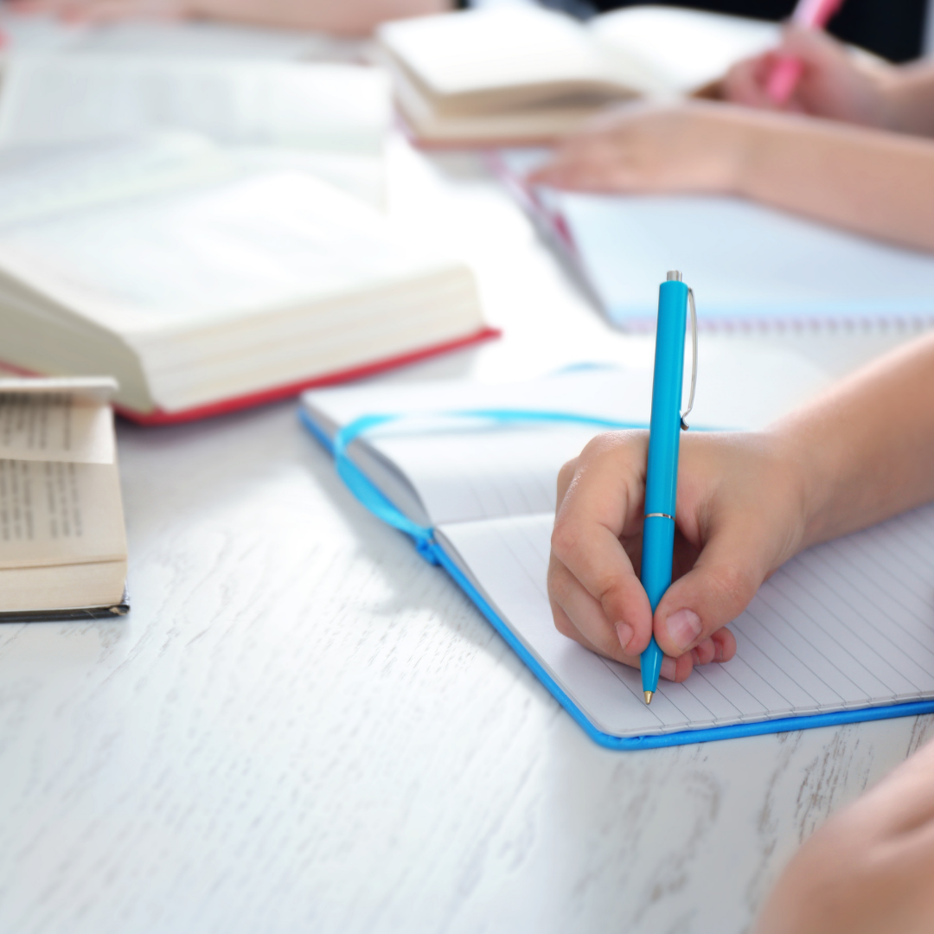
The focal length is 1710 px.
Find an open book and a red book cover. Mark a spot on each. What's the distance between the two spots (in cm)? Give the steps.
Open book: at (552, 65), depth ≈ 111.8 cm
Red book cover: at (302, 384), depth ≈ 67.8 cm
Gap across the image ≈ 26.1 cm
Depth gap = 111.8 - 67.8 = 44.0 cm
Distance = √(gap across the image² + depth gap²) = √(26.1² + 44.0²) = 51.2 cm
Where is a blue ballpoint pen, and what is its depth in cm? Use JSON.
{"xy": [663, 451], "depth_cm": 49.3}
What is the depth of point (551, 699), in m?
0.495
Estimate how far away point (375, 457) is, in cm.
60.9
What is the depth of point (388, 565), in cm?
56.0
